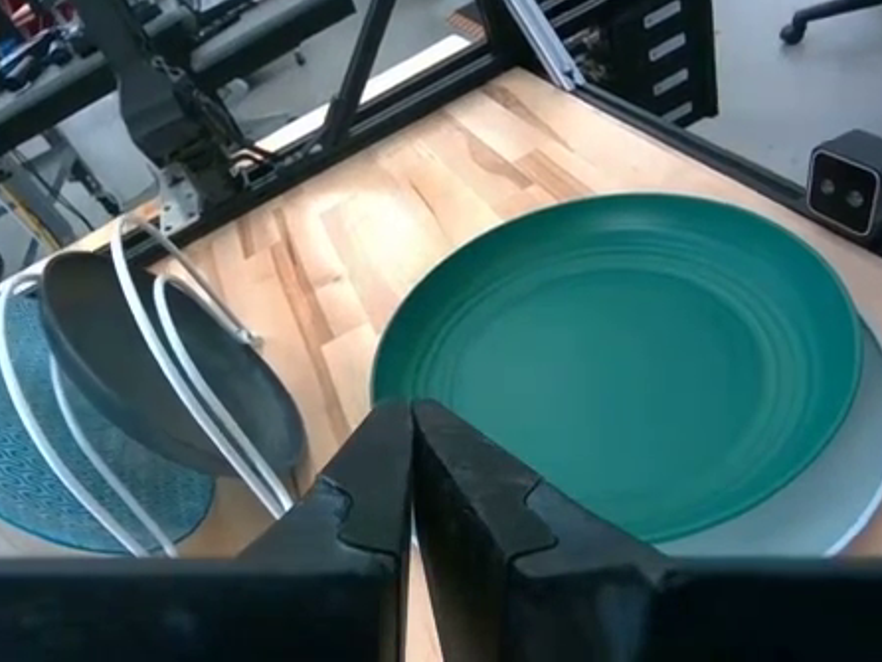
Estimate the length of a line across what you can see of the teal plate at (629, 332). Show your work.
Actual size ≈ 24.5 cm
Edge pixels: (458, 251), (828, 443)
Size in pixels = √((828 - 458)² + (443 - 251)²) = 417 px
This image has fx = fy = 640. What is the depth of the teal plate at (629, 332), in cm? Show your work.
Depth = focal length · actual size / size in pixels = 640 · 24.5 / 417 = 37.6 cm
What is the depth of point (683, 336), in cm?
36.6
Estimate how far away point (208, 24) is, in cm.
116.5
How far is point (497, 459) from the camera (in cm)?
8.0
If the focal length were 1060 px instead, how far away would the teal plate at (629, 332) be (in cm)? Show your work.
Depth = focal length · actual size / size in pixels = 1060 · 24.5 / 417 = 62.3 cm
